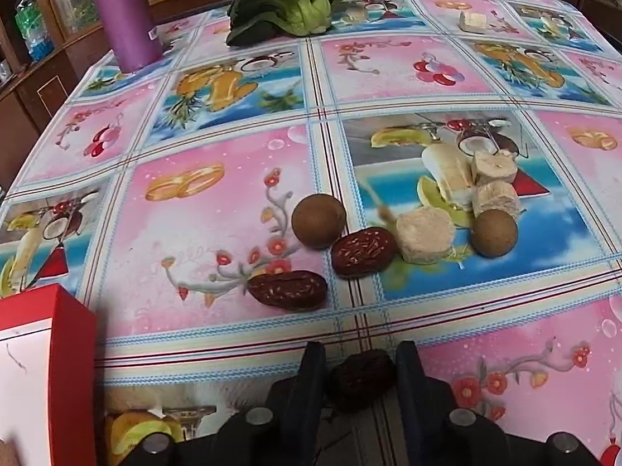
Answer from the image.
As far as I can tell, the worktop is 125 millimetres from the camera.
As far as I can tell, the red date is 114 millimetres from the camera.
Edge to edge, the red date spans 19 millimetres.
A ruler laid along the red date would read about 27 millimetres.
The worktop at column 529, row 357 and the red date at column 360, row 380 are 70 millimetres apart.
